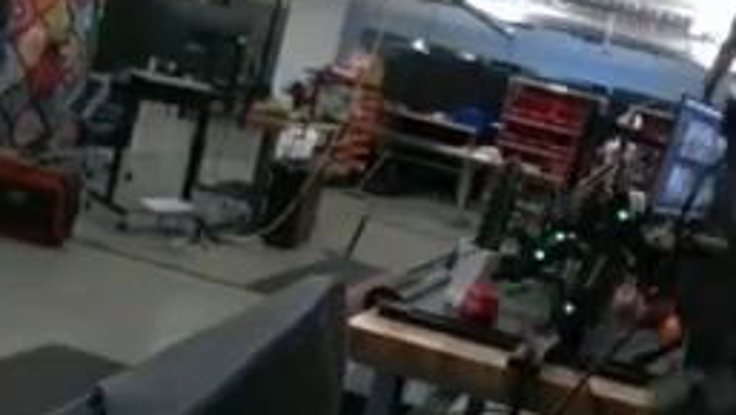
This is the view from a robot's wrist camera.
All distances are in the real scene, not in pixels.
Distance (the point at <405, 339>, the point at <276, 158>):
4.24 metres
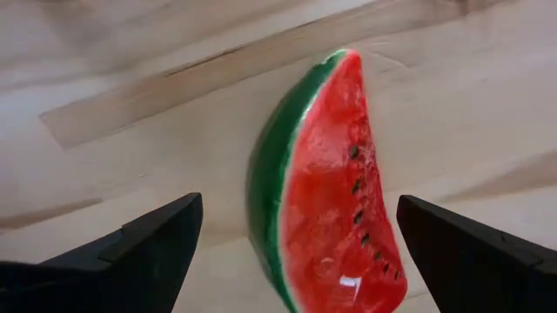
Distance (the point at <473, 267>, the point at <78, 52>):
0.14 metres
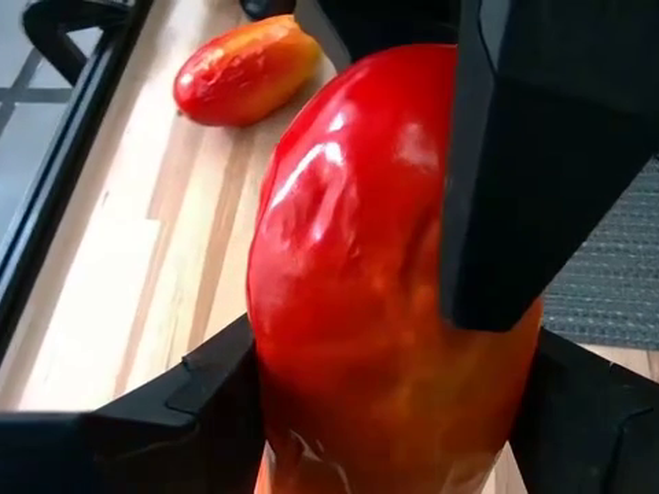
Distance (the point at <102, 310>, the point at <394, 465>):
0.29 metres
